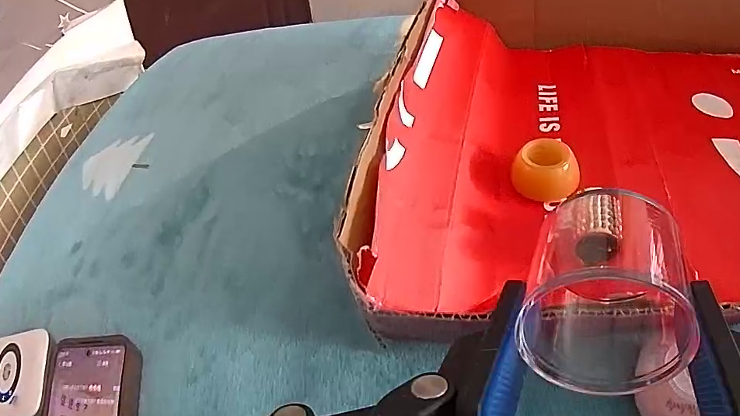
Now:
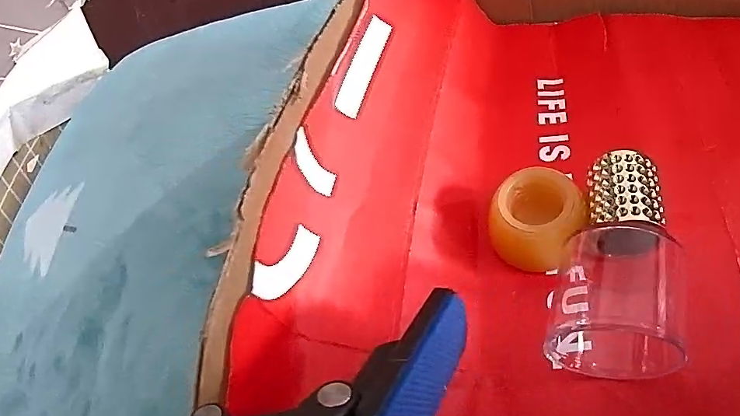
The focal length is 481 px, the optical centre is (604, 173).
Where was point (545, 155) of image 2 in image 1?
[543, 129]
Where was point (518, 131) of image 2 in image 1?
[525, 116]
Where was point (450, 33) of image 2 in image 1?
[480, 48]
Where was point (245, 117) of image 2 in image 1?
[313, 96]
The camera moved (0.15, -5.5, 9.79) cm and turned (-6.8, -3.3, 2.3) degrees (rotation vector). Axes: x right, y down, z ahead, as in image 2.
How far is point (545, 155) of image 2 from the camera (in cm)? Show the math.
In image 1: (543, 129)
Lens distortion: small
Without the rotation = (543, 129) rotated by (6.8, 3.3, -2.3) degrees = (567, 73)
Shift in y = 73 - 155 = -82 px
Pixels from centre = 73 - 173 = -100 px
Depth = (focal length * move down - pixels from centre * move ahead) / shift = (481 * (-5.5) - (-100) * 9.79) / (-82) = (-2645.5 - (-979)) / (-82) = -1666.5 / (-82) = 20.3 cm
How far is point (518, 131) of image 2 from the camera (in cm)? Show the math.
In image 1: (525, 116)
Lens distortion: small
Without the rotation = (525, 116) rotated by (6.8, 3.3, -2.3) degrees = (548, 60)
Shift in y = 60 - 131 = -71 px
Pixels from centre = 60 - 173 = -113 px
Depth = (focal length * move down - pixels from centre * move ahead) / shift = (481 * (-5.5) - (-113) * 9.79) / (-71) = (-2645.5 - (-1106.27)) / (-71) = -1539.23 / (-71) = 21.7 cm
